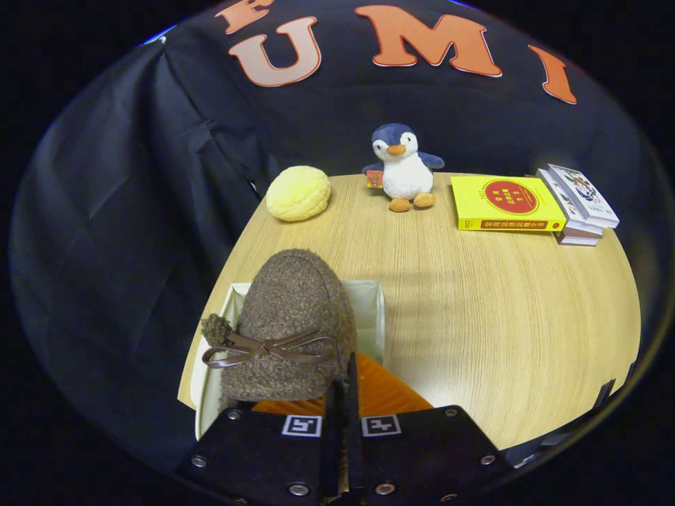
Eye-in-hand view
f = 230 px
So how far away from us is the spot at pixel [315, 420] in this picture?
0.060 metres
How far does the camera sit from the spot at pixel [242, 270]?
0.543 metres
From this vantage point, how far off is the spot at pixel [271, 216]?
0.648 metres
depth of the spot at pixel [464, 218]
0.419 metres
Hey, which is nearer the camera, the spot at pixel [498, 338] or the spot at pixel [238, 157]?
The spot at pixel [498, 338]
